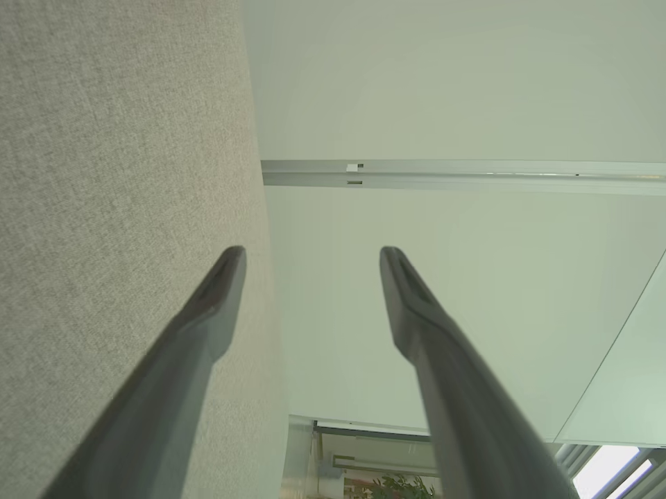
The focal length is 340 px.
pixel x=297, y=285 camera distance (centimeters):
95.5
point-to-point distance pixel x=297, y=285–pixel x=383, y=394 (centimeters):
54.0
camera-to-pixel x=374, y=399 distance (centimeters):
121.9
